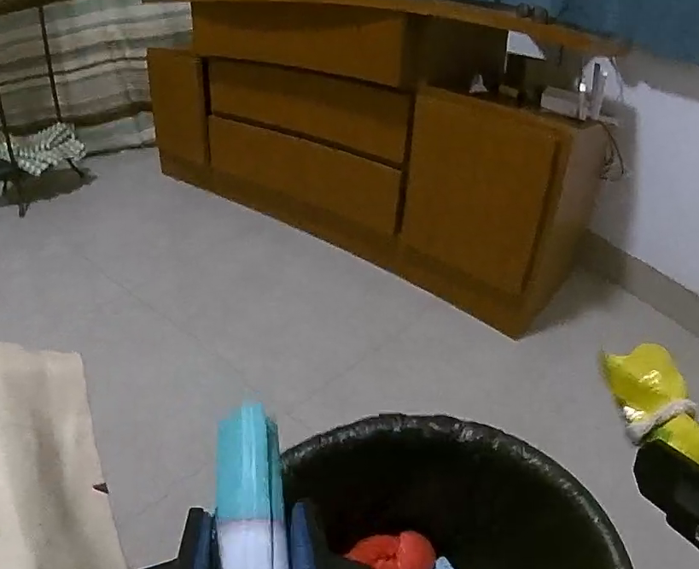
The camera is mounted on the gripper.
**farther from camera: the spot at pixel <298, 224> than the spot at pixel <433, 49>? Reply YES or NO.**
YES.

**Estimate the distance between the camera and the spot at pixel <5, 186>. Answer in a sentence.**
The distance from the camera to the spot at pixel <5, 186> is 1.79 meters.

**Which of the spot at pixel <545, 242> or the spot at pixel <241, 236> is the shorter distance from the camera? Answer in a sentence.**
Between the spot at pixel <545, 242> and the spot at pixel <241, 236>, the one more in the foreground is the spot at pixel <545, 242>.

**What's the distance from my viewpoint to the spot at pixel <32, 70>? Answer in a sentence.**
The distance from the camera to the spot at pixel <32, 70> comes out to 1.62 meters.

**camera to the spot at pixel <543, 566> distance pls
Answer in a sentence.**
From the viewpoint of this photo, the spot at pixel <543, 566> is 0.28 meters away.

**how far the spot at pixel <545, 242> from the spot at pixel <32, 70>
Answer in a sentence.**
The direct distance between the spot at pixel <545, 242> and the spot at pixel <32, 70> works out to 1.82 meters.

